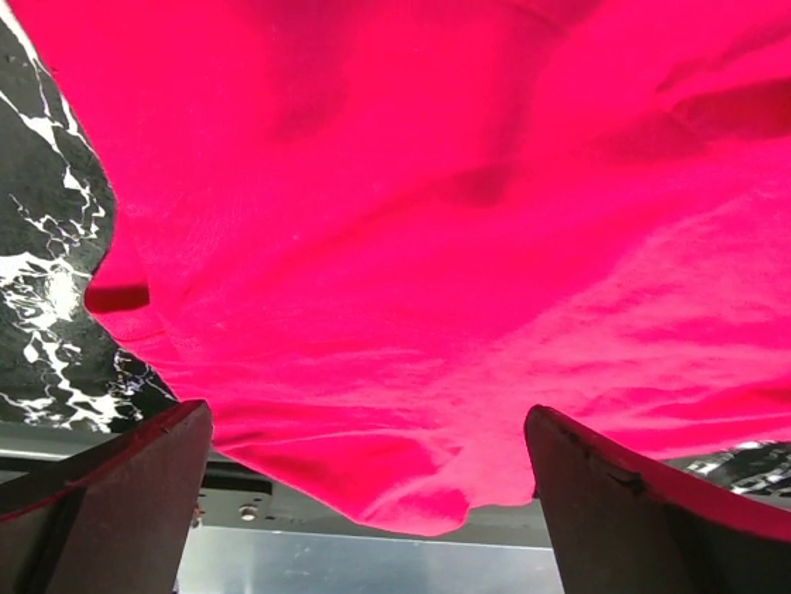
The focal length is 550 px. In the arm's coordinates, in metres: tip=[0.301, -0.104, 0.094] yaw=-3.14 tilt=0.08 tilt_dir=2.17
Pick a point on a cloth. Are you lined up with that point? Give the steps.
Cloth: pixel (412, 222)
Spot straight below the gripper: (362, 228)
Gap right in the picture: about 0.017 m
Gap up in the picture: about 0.004 m
Picture right, in the arm's axes = (cos(yaw), sin(yaw)) = (cos(-3.14), sin(-3.14)) = (-1.000, -0.002)
Picture up, in the arm's axes = (-sin(yaw), cos(yaw)) = (0.002, -1.000)
Move = gap right * picture right + gap up * picture up = 0.017 * (-1.000, -0.002) + 0.004 * (0.002, -1.000) = (-0.017, -0.004) m
Goal = tip + move = (0.301, -0.104) + (-0.017, -0.004) = (0.284, -0.108) m
Length of the move = sqrt((-0.017)^2 + (-0.004)^2) = 0.017 m
Lined up (within 0.02 m)? 0.017 < 0.02, so yes
